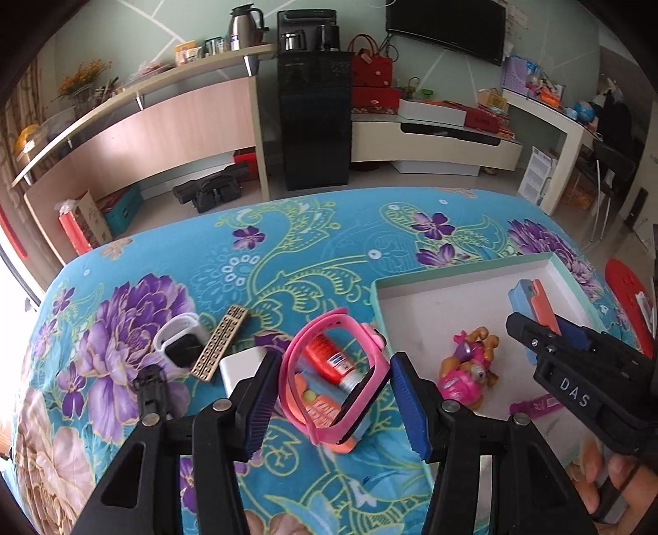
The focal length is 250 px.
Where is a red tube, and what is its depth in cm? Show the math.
Position in the image: (334, 366)
Edges: (320, 376), (343, 353)
Size in pixels = sqrt((343 - 320)^2 + (376 - 353)^2) = 33 px
Physical size: about 2.6 cm
Distance from the camera = focal length * physical size / size in pixels = 250 * 2.6 / 33 = 19.7 cm
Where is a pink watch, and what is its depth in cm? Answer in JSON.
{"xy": [360, 400], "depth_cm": 10.8}
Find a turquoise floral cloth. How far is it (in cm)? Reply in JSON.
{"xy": [298, 259], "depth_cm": 28.4}
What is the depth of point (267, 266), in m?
0.277
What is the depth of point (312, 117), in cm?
94.8
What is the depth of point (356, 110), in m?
1.120
